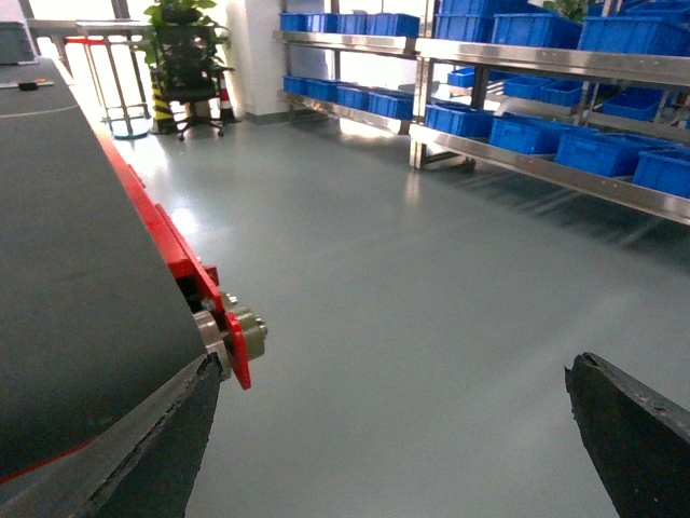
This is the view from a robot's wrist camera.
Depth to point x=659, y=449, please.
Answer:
7.5cm
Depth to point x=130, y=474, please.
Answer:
6.9cm
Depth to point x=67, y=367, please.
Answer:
39.5cm
